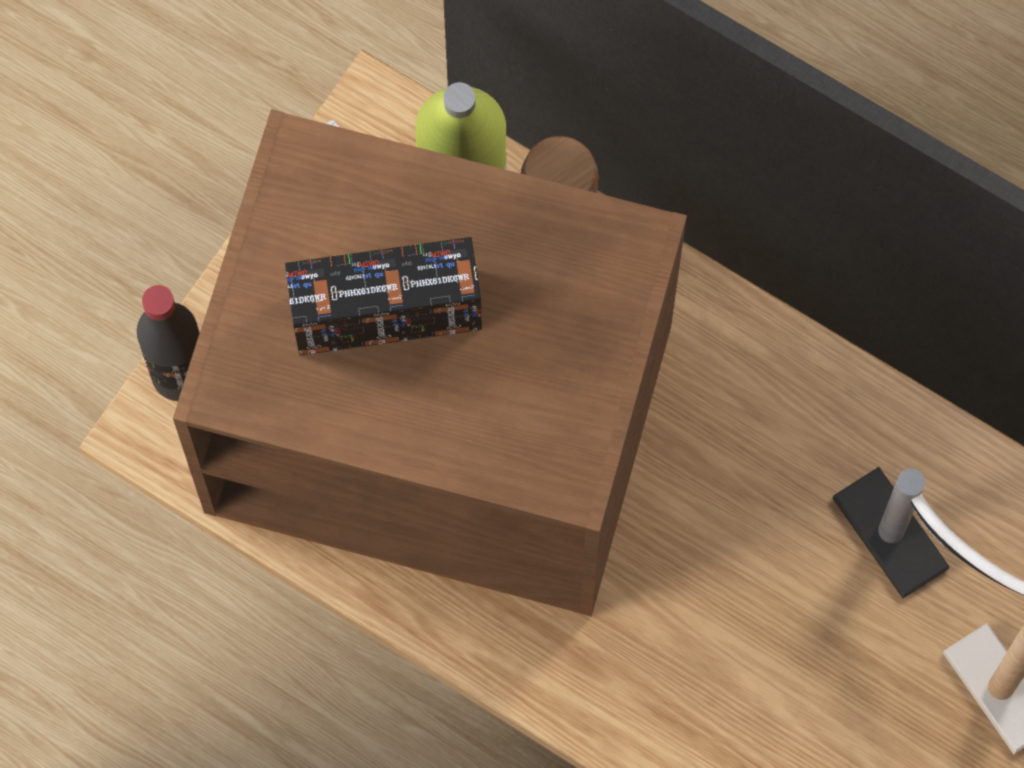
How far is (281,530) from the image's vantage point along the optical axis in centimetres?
341.2

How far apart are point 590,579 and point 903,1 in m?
1.293

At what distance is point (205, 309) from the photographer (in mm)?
3495

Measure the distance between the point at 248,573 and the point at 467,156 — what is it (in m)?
0.942

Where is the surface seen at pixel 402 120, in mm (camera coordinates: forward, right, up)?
(3557, -114, 274)

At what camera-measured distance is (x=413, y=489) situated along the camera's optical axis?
10.698 ft

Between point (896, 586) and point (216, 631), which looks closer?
point (896, 586)

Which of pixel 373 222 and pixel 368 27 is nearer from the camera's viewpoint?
pixel 373 222

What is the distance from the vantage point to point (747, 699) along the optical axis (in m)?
3.373

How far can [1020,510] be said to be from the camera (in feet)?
11.255

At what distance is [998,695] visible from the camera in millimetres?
3343

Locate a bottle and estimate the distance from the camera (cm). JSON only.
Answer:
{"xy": [166, 340], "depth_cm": 331.0}

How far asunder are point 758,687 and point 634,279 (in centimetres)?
47.1

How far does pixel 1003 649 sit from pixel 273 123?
886mm

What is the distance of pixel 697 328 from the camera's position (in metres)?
3.488

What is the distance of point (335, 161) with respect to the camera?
3192mm

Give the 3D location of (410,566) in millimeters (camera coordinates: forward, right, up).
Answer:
(3407, -101, -182)

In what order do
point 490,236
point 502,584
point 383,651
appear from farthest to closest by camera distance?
1. point 383,651
2. point 502,584
3. point 490,236
